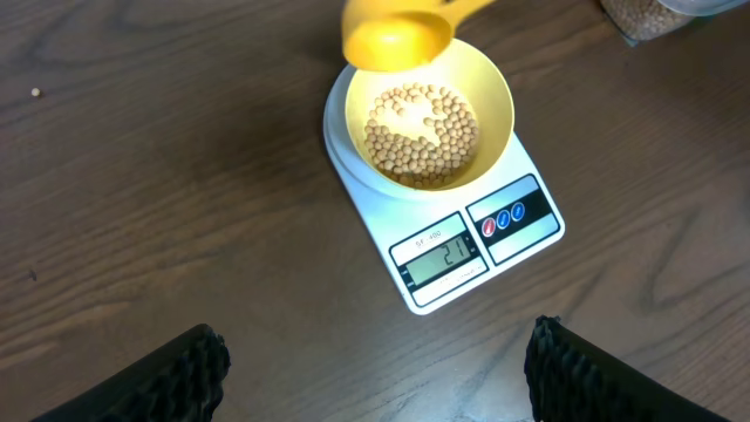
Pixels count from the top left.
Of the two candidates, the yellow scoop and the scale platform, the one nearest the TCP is the yellow scoop.
